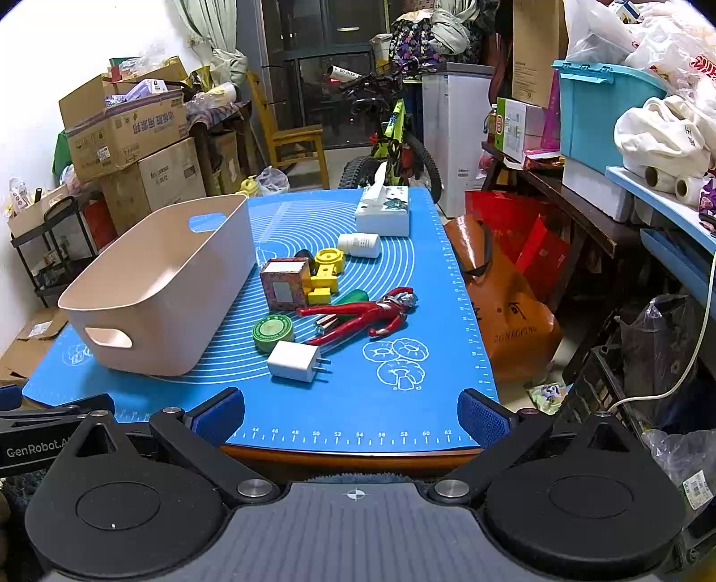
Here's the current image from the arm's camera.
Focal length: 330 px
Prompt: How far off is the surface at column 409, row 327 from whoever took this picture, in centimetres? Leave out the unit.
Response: 39.8

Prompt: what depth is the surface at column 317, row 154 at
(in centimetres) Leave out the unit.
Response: 212.8

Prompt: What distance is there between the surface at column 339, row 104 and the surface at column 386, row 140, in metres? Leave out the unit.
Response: 2.322

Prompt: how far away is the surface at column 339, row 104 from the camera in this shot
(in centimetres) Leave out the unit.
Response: 290.9

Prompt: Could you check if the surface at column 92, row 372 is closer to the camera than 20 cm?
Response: No

